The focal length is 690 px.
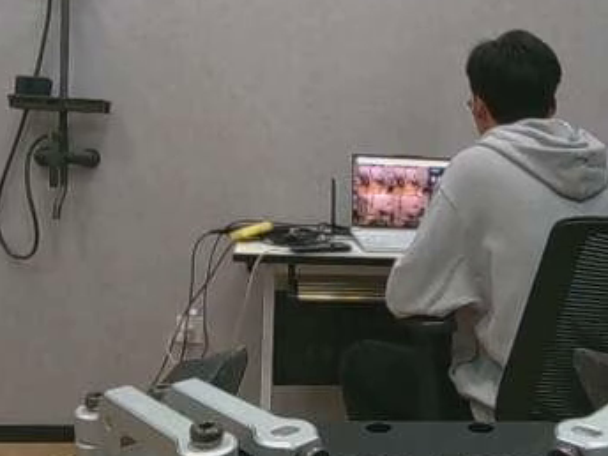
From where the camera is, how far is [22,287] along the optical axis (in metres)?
2.307

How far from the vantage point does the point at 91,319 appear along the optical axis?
7.617 ft

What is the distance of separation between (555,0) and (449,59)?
16.04 inches

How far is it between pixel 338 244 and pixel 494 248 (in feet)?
2.214

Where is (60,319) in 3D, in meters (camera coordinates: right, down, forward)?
(-0.770, 0.289, 2.321)

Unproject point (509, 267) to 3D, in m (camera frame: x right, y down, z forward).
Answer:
(0.368, 0.071, 1.208)

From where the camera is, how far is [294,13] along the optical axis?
219.8 centimetres

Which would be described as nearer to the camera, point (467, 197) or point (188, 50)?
point (467, 197)

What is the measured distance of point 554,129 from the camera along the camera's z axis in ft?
4.127

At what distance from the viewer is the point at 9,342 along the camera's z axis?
91.71 inches

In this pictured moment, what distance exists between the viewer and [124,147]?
7.391ft

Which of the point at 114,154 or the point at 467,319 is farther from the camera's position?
the point at 114,154

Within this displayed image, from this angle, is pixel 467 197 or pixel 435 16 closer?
pixel 467 197

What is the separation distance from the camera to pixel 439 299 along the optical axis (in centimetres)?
126.0

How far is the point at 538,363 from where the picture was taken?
1038mm

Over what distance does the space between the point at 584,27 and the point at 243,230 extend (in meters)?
1.312

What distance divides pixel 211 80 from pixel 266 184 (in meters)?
0.373

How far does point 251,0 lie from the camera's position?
86.35 inches

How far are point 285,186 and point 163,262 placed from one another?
1.517ft

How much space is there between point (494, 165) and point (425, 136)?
1.029 m

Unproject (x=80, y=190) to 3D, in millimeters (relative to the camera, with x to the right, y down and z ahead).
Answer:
(-698, -122, 2269)
